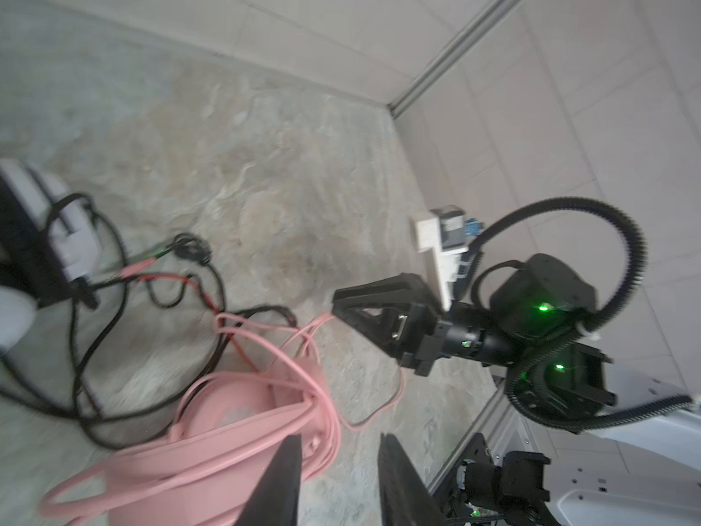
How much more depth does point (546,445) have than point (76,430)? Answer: ~498 millimetres
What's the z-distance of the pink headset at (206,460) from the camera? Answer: ~175 millimetres
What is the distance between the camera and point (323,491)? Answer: ~357 millimetres
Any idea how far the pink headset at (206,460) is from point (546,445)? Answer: ~862 millimetres
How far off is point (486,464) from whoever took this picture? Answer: ~497 millimetres
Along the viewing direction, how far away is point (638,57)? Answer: ~544 millimetres
